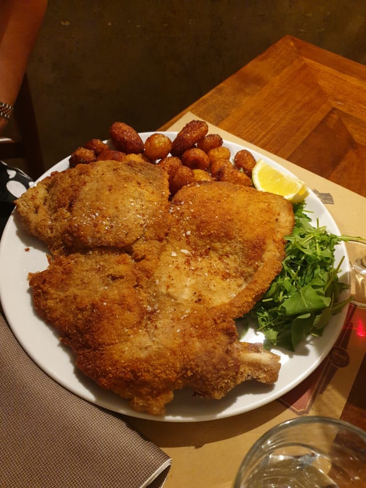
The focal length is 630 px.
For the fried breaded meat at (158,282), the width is 25.3 cm.
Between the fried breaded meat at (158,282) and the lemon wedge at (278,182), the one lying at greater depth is the lemon wedge.
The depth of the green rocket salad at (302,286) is 55.6 cm.
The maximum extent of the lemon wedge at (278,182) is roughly 6.1 cm.
